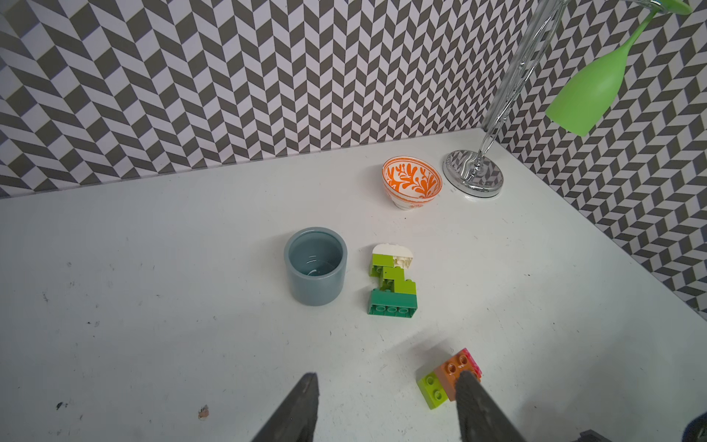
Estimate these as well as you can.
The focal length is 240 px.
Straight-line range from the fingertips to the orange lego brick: 22.6 cm.
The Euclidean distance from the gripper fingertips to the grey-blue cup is 27.0 cm.
